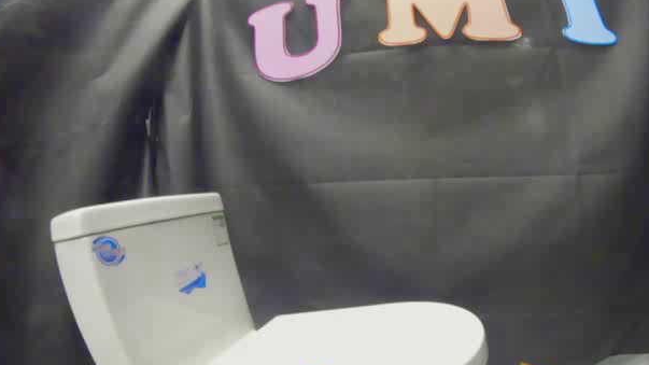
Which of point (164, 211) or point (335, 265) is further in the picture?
point (335, 265)

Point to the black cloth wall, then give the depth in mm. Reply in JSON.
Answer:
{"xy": [463, 163], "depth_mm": 779}

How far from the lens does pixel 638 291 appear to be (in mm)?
623

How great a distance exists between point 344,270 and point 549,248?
1.691ft

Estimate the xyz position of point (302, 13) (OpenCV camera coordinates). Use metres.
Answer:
(-0.102, -0.568, 0.932)

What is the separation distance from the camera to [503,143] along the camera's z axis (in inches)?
29.41

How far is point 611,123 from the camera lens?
0.636 meters

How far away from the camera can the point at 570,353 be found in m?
0.663

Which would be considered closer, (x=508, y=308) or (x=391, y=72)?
(x=508, y=308)

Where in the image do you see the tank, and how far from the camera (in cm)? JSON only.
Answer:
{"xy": [145, 270], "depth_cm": 50.8}

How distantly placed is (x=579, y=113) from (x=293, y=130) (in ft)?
2.380

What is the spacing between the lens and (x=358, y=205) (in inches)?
33.99

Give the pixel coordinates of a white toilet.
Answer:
(215, 346)

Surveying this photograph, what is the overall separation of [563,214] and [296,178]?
0.673 metres

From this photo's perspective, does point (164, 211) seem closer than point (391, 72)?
Yes

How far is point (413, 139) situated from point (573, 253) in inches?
19.86

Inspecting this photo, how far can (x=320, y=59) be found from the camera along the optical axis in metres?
0.912

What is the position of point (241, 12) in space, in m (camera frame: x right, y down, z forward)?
(-0.318, -0.647, 1.028)

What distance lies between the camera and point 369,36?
855mm

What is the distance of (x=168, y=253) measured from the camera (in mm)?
569
